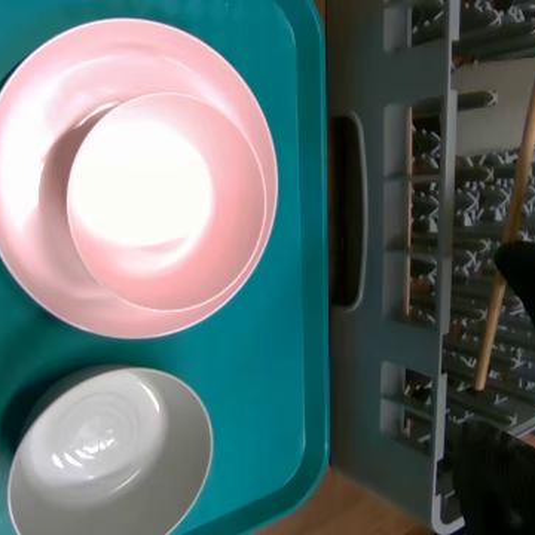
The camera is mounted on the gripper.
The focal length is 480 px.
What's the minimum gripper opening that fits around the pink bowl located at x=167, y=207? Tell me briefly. That'd be about 11.6 centimetres.
